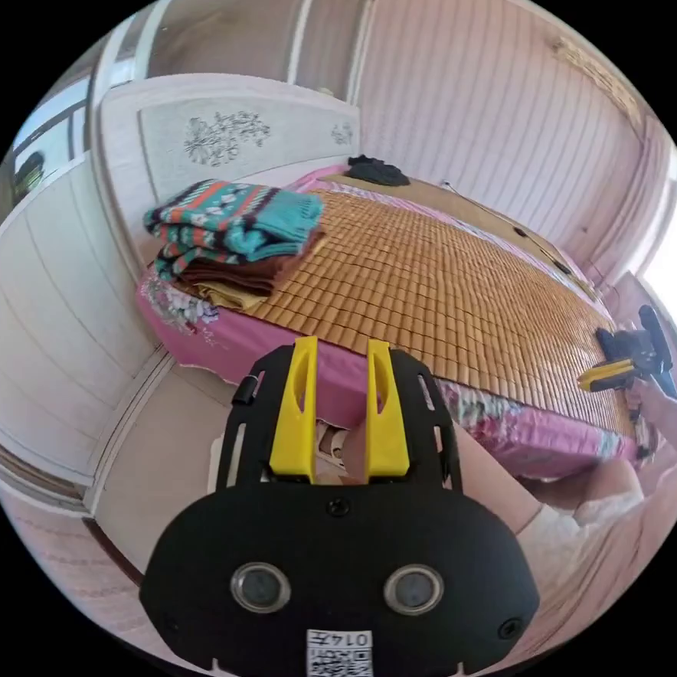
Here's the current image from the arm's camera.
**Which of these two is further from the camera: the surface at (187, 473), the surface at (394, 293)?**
Of the surface at (187, 473) and the surface at (394, 293), the one with the larger depth is the surface at (187, 473).

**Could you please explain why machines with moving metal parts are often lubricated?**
Lubrication reduces friction between moving parts, which limits wear and heat.

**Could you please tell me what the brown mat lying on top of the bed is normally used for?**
It is normally used as a cool surface to sleep or lie on in warm weather.

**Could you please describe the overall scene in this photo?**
The photo shows a bedroom seen through a wide, round lens, with a bed covered by a brown woven mat over pink floral bedding. Folded textiles are stacked near the headboard, and a black gripper with yellow fingers is in the foreground. A person's bare legs are partly visible, and a second device with yellow fingers is held at the right.

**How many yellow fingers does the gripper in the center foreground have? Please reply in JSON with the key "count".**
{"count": 2}

